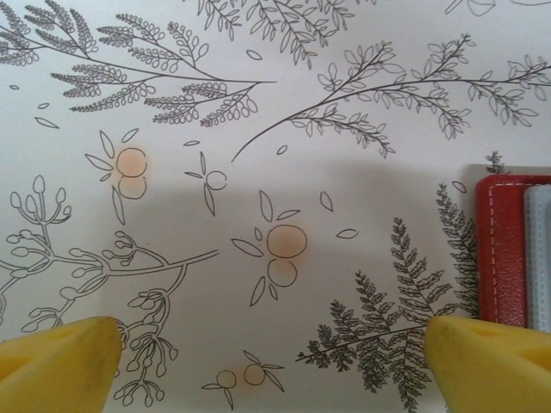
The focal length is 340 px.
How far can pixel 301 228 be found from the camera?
108mm

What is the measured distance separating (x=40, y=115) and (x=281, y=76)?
0.276 ft

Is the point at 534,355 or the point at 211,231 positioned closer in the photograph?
the point at 534,355

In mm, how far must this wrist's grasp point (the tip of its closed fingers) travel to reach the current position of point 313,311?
16

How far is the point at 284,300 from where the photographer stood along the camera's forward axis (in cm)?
10.7

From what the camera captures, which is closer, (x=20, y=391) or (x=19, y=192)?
(x=20, y=391)

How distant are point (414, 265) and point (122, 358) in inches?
3.89

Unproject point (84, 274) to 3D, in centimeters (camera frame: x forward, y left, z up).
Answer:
(11.0, 6.4, -2.2)

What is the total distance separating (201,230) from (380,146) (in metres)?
0.064

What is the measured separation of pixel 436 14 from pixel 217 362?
0.444 feet

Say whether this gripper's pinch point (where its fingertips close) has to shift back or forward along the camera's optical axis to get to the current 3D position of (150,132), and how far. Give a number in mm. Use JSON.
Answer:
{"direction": "forward", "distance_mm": 19}

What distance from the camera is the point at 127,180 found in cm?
11.2

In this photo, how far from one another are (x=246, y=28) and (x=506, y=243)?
0.352 ft

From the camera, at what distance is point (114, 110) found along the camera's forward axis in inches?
4.46

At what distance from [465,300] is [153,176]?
4.26 inches

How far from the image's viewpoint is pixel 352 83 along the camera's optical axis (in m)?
0.111

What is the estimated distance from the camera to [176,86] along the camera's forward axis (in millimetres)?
113

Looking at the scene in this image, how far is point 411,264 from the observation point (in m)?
0.106

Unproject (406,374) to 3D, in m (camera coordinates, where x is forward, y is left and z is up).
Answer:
(0.104, -0.040, -0.052)

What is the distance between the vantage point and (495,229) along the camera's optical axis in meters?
0.100

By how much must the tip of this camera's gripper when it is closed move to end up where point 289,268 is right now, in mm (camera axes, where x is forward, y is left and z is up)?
(14, -2, 15)

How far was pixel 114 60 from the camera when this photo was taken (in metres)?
0.115

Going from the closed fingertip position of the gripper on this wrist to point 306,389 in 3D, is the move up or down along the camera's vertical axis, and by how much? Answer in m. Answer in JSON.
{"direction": "down", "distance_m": 0.023}

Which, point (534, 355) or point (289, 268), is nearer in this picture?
point (534, 355)

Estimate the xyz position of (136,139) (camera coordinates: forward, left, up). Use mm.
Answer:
(112, 48, 23)
